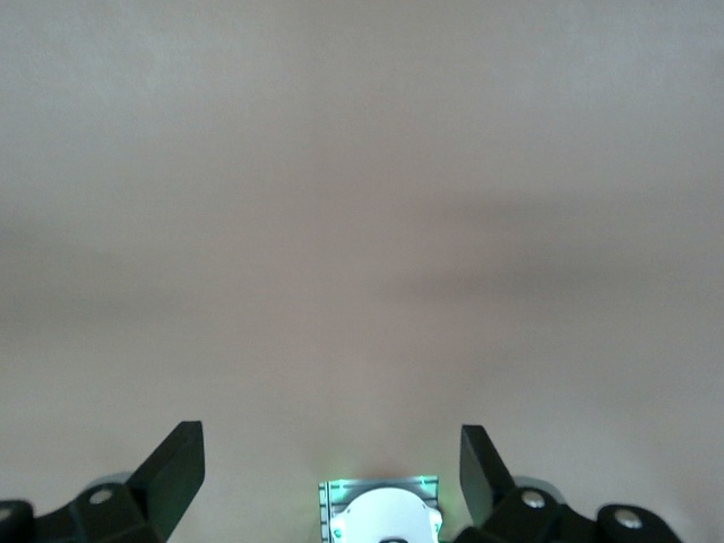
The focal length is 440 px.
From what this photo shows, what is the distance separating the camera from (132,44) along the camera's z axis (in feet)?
1.556

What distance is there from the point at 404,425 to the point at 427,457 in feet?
0.248

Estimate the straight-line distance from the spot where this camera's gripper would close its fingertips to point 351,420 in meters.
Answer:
0.529

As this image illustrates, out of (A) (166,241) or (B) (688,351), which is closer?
(A) (166,241)

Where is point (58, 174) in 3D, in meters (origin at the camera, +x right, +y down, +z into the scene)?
(-0.366, -0.118, 0.518)

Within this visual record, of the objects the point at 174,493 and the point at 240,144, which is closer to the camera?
the point at 174,493

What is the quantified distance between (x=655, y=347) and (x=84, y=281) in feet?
2.668

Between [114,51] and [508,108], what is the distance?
1.477 feet

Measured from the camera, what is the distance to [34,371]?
60.7 cm

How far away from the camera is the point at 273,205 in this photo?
54.6 centimetres

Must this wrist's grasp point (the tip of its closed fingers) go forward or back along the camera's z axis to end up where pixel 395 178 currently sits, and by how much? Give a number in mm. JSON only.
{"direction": "forward", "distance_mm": 378}

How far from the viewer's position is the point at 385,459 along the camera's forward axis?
2.287ft

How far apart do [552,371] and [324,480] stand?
398mm

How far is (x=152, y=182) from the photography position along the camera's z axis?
0.527 meters

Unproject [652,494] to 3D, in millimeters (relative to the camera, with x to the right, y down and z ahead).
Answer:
(503, 388, 759)

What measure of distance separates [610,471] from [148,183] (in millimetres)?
836

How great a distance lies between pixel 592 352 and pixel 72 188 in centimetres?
73.6

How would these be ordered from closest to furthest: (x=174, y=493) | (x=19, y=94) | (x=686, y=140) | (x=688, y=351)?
1. (x=174, y=493)
2. (x=19, y=94)
3. (x=686, y=140)
4. (x=688, y=351)

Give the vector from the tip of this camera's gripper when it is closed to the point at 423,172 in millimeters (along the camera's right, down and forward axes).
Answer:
(83, -184, 378)

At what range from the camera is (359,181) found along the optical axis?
54.1 centimetres

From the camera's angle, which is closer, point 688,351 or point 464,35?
point 464,35

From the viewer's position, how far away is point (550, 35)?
1.622 feet

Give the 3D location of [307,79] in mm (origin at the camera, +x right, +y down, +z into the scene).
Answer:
(-66, -221, 497)

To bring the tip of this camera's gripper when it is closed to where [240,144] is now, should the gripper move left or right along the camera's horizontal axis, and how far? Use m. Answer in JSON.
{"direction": "left", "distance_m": 0.137}

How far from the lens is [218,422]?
655mm

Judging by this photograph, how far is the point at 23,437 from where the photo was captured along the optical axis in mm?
644

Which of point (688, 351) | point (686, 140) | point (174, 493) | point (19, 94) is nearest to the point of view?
point (174, 493)
